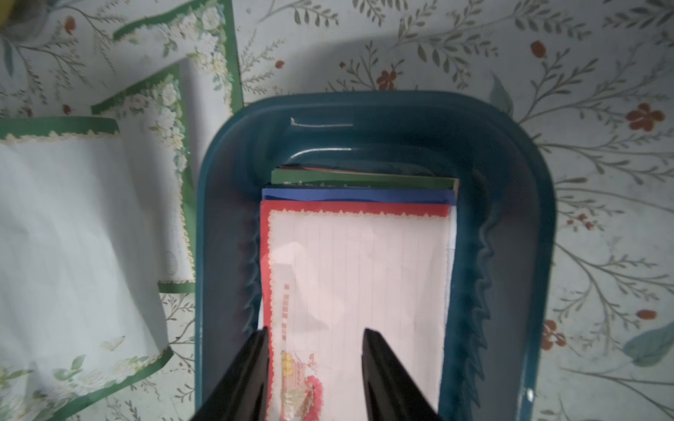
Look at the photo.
how far between the spot at column 89, row 134 and the stationery paper at column 355, row 277
Report lengths in cm.
18.6 centimeters
Let me know the depth of the stationery paper at column 355, row 277. Report lengths in cm.
17.0 centimeters
How much farther than the spot at column 33, row 169 is the spot at column 164, row 46 from the camera, in cm?
7.2 centimeters
Find the depth of the spot at column 86, row 200. Report lengths in cm.
13.9 centimeters
Measure how far the spot at column 86, row 200 and the spot at column 33, row 169 are from each other. Report lengths in cm.
2.8 centimeters
Camera-to-spot at column 321, row 353 range, in cm?
17.9 centimeters
Work out how far the spot at column 560, row 168 is from the camera's viewpoint. Report lengths in cm.
15.8 centimeters
